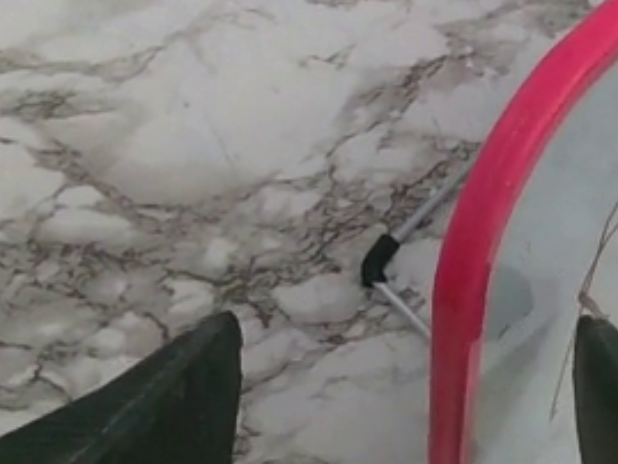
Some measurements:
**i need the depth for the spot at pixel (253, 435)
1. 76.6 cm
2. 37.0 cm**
2

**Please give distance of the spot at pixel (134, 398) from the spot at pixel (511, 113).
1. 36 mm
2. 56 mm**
2

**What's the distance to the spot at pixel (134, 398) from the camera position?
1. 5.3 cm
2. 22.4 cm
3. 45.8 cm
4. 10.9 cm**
4

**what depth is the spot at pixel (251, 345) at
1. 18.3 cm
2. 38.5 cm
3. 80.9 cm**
2

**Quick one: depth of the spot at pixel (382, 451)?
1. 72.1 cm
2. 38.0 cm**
2

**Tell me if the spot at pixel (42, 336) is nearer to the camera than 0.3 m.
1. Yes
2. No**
2

